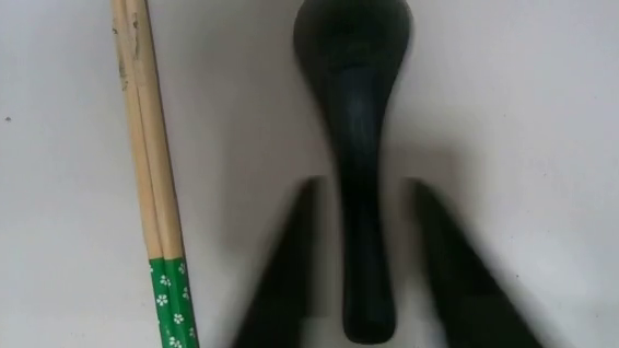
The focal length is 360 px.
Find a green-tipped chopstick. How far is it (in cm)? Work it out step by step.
Position in the image: (130, 27)
Opposite edges: (137, 194), (173, 189)
Size in pixels = sqrt((173 - 137)**2 + (194 - 189)**2) = 36 px
Physical size ~ 1.6 cm
Depth = focal length * physical size / size in pixels = 360 * 1.6 / 36 = 16.0 cm
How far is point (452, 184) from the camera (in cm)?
15.5
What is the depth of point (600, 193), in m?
0.15
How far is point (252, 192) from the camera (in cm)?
16.2
